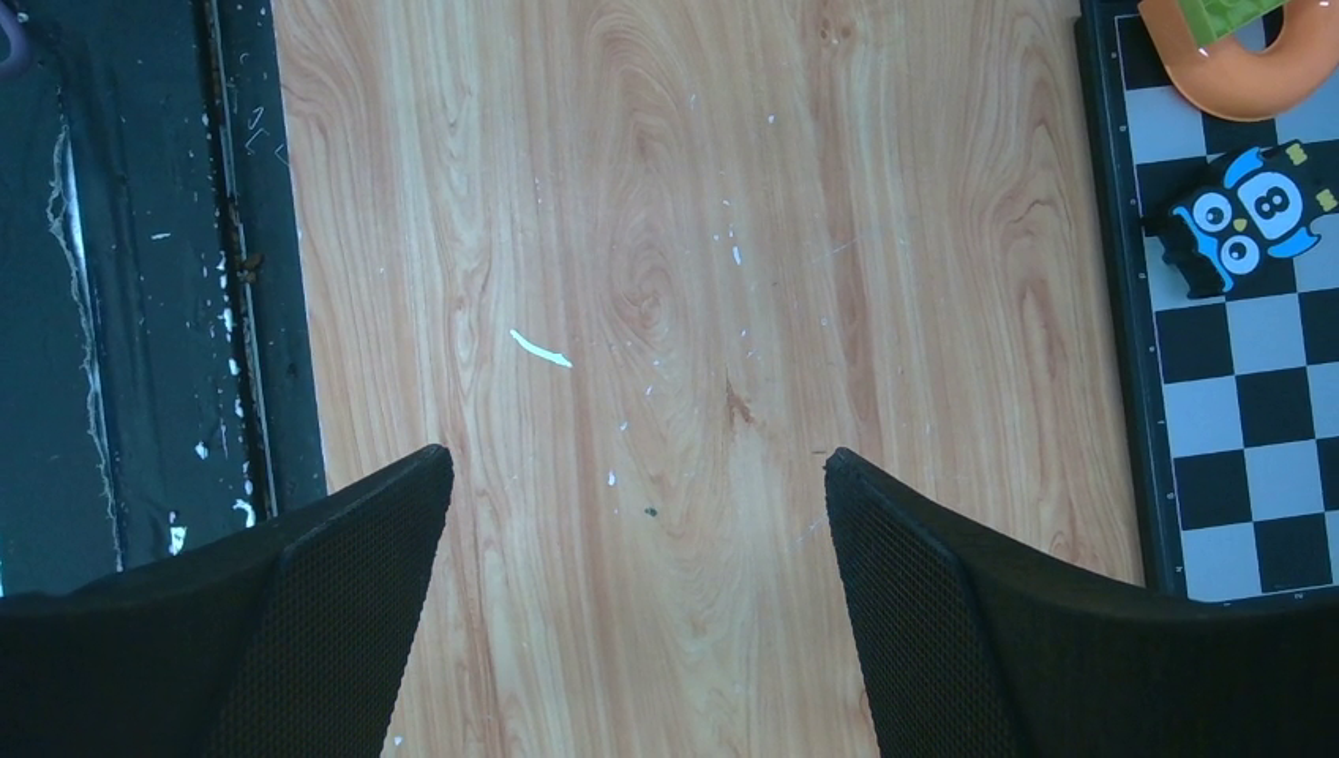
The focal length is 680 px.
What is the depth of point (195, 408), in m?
0.324
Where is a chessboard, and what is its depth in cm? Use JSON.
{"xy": [1229, 359], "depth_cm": 32.3}
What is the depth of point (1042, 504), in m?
0.341
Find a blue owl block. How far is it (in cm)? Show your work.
Pixel: (1233, 225)
Endpoints: (1217, 161), (1267, 258)
Size in pixels = √((1267 − 1217)² + (258 − 161)²) = 109 px
Actual size ≈ 4.9 cm
Depth = focal length × actual size / size in pixels = 680 × 4.9 / 109 = 30.6 cm
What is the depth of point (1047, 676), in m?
0.064
